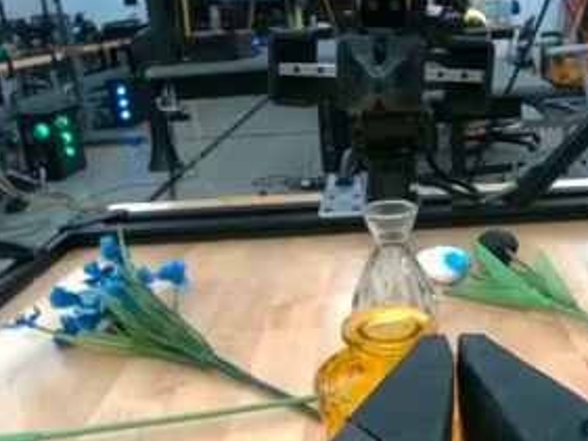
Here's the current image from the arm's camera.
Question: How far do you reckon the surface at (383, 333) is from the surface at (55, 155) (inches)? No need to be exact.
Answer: 201 in

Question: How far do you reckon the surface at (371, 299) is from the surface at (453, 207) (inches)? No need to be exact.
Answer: 13 in

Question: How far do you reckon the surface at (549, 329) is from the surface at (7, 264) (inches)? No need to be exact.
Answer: 21 in

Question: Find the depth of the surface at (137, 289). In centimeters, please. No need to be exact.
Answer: 56 cm

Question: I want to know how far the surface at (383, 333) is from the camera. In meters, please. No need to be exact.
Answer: 0.30 m

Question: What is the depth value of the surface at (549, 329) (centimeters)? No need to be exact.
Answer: 49 cm

